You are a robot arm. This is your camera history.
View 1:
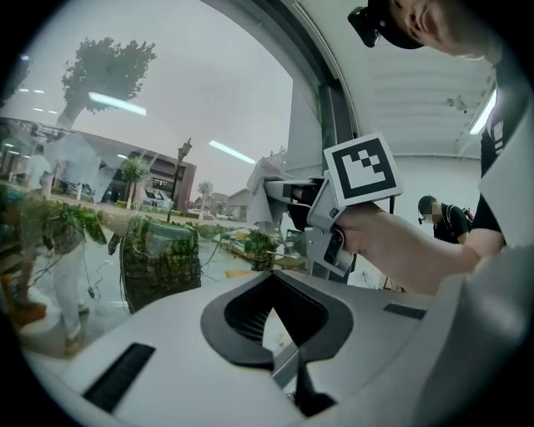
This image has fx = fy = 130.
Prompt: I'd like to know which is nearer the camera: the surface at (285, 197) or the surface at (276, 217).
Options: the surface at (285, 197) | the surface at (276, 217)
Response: the surface at (285, 197)

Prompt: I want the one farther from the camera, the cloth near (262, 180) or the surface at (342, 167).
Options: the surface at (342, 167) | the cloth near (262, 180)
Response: the cloth near (262, 180)

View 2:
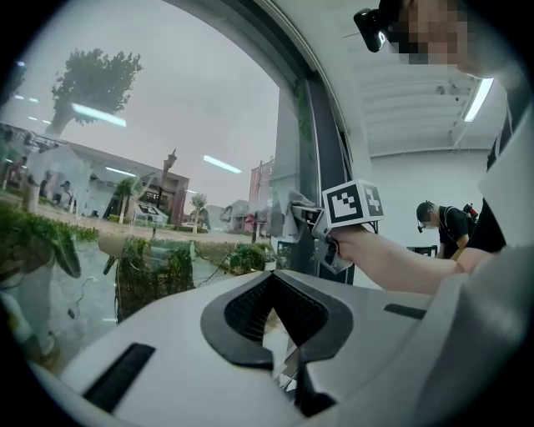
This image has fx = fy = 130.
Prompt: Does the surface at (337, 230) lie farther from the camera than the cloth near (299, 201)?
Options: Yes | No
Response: No

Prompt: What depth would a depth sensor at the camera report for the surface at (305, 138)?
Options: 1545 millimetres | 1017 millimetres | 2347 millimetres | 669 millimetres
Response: 669 millimetres

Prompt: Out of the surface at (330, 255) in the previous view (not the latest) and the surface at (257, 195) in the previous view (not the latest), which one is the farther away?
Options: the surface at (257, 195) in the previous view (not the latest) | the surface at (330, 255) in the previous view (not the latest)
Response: the surface at (257, 195) in the previous view (not the latest)

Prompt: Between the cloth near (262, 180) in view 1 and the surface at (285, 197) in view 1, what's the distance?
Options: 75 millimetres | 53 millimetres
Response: 53 millimetres

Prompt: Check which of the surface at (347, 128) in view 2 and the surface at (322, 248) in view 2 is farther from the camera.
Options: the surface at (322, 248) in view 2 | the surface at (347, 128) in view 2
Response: the surface at (347, 128) in view 2

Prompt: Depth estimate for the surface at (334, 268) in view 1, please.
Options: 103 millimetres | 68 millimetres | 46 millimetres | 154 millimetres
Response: 154 millimetres

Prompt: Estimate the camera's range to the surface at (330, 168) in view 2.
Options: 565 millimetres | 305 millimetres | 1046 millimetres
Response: 565 millimetres

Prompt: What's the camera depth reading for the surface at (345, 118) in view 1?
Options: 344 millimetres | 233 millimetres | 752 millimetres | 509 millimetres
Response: 752 millimetres

